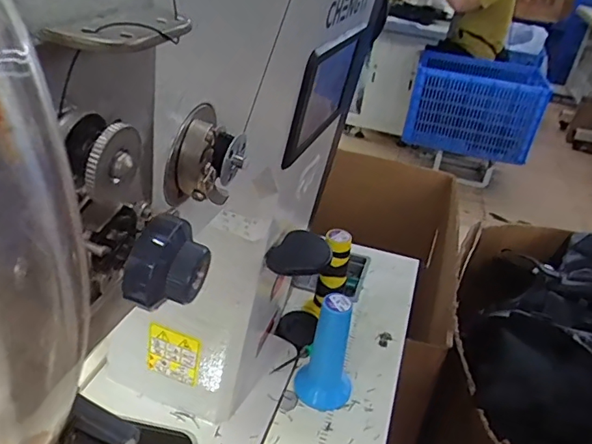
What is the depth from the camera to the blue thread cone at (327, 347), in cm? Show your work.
Opposite edges: (327, 295), (326, 411)
Actual span parallel to the image plane ≈ 11.9 cm
Span in pixels = sqrt((327 - 326)^2 + (411 - 295)^2) = 116 px
Focal length ≈ 510 px
Depth = focal length * actual span / span in pixels = 510 * 11.9 / 116 = 52.3 cm
